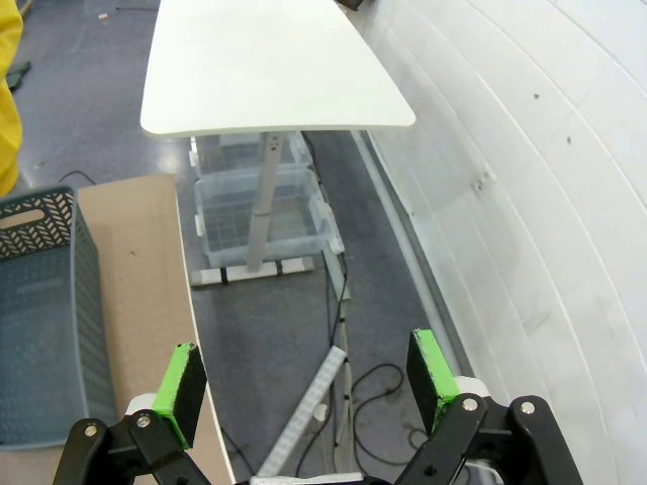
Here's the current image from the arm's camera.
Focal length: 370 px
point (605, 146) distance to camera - 72.9 cm
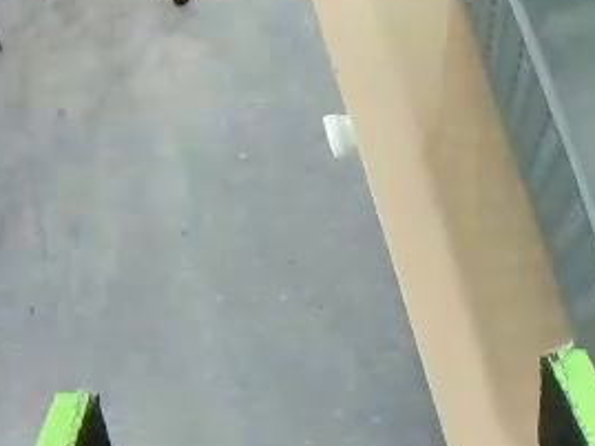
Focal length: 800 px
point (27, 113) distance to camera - 147.3 cm
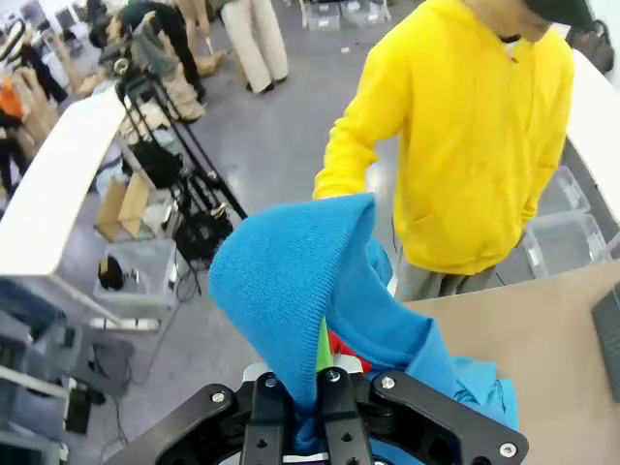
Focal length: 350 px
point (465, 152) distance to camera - 65.7 cm
